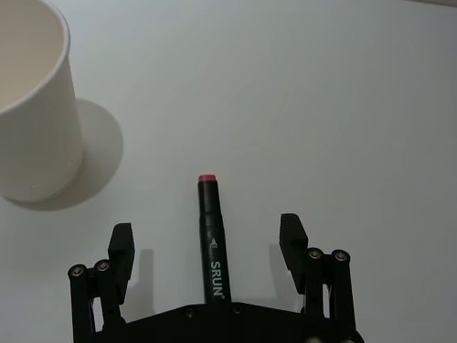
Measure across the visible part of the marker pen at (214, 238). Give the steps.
Real span ≈ 1.5 cm
Edges: (200, 240), (225, 238)
Span in the image = √((225 − 200)² + (240 − 238)²) = 25 px
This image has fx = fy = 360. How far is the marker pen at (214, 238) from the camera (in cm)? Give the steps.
Depth = focal length × real span ÷ span in the image = 360 × 1.5 ÷ 25 = 21.6 cm
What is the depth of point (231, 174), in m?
0.265
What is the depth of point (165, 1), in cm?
34.3
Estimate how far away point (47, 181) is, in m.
0.227
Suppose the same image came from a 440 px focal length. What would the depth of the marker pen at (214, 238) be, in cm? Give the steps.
Depth = focal length × real span ÷ span in the image = 440 × 1.5 ÷ 25 = 26.4 cm
